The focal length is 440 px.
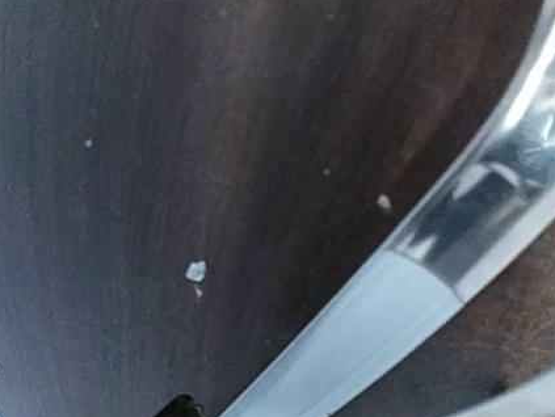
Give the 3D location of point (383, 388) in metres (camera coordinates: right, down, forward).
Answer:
(0.026, 0.046, 0.103)

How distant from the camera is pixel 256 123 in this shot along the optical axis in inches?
3.65

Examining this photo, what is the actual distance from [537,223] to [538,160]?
1.2 cm

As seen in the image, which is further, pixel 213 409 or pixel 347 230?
pixel 213 409

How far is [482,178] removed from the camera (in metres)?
0.07

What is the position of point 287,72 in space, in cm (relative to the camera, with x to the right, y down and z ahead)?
(0.2, -2.7, 8.6)

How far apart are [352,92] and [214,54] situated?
0.105 feet

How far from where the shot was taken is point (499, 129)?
7.1cm

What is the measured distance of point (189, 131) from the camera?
3.99 inches

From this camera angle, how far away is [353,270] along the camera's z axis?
94 millimetres

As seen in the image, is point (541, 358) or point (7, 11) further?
point (7, 11)

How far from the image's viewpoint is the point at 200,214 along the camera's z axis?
4.26 inches

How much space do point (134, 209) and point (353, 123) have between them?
6.7 cm

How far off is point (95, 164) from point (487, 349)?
11.3cm

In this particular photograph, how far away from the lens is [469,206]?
78mm

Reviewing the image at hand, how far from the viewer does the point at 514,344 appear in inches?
3.28

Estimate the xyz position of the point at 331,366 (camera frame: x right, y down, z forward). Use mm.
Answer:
(13, 40, 107)

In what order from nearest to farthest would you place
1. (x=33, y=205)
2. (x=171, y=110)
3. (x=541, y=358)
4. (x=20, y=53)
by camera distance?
(x=541, y=358) → (x=171, y=110) → (x=20, y=53) → (x=33, y=205)

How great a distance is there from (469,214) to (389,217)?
0.02m

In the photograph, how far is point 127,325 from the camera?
14.1cm

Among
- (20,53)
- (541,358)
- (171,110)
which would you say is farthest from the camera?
(20,53)

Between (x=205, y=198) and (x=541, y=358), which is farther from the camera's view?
(x=205, y=198)
